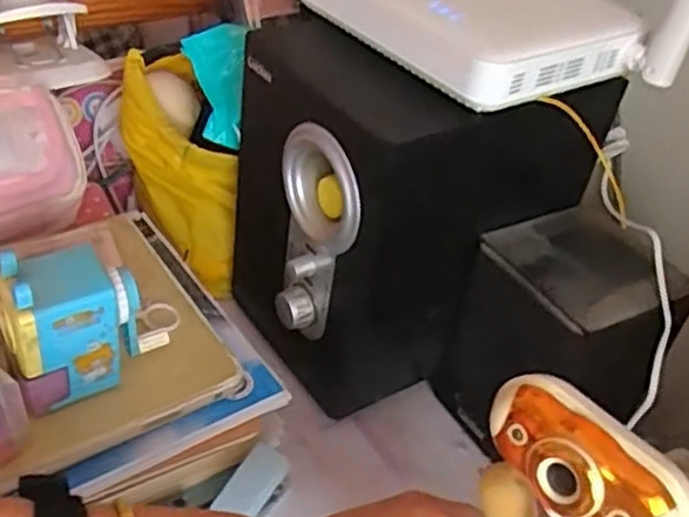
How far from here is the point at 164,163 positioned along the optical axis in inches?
23.15

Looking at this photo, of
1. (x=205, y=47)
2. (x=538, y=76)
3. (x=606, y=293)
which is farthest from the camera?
(x=205, y=47)

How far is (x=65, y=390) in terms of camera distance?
0.410 metres

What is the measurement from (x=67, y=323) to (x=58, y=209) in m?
0.169

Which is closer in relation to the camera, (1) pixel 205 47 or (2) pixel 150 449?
(2) pixel 150 449

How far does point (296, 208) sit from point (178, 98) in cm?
16.9

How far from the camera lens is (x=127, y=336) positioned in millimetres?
440

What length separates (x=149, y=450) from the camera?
42.3cm

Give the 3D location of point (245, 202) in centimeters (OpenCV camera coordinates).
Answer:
(-7.4, -4.2, 57.4)

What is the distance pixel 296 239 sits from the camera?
48.9cm

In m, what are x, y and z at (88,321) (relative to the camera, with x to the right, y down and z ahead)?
(-0.133, 0.033, 0.390)

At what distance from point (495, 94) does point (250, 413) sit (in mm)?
229

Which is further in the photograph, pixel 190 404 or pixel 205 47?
pixel 205 47

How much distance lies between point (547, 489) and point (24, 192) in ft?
1.257

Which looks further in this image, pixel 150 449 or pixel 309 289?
pixel 309 289

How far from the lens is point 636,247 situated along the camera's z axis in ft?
1.633

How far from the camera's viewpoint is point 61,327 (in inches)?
15.06

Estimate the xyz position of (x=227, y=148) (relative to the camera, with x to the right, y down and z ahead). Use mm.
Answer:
(-84, -78, 544)

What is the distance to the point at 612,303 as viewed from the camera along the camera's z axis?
460mm

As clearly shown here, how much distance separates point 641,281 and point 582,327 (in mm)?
60

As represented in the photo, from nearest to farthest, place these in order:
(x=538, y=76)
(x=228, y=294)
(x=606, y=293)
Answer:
1. (x=538, y=76)
2. (x=606, y=293)
3. (x=228, y=294)

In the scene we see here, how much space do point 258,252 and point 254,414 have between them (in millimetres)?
161

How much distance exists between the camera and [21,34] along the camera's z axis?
0.644 metres
